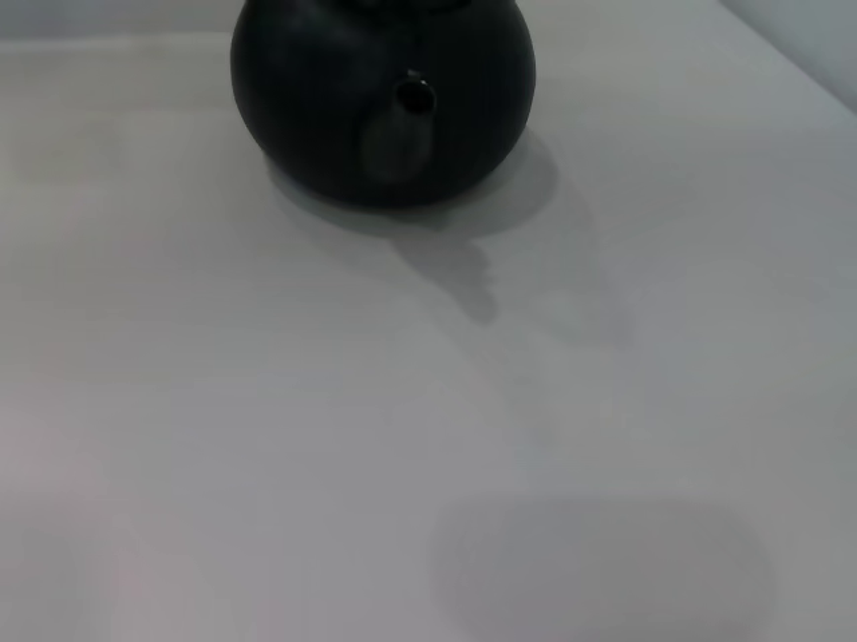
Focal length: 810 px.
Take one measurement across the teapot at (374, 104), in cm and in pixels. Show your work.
Real size ≈ 12.3 cm
Edge pixels: (237, 104), (530, 104)
Size in the image = 530 − 237 = 293 px
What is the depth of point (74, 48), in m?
0.430
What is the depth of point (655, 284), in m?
0.339
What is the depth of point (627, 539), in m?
0.250
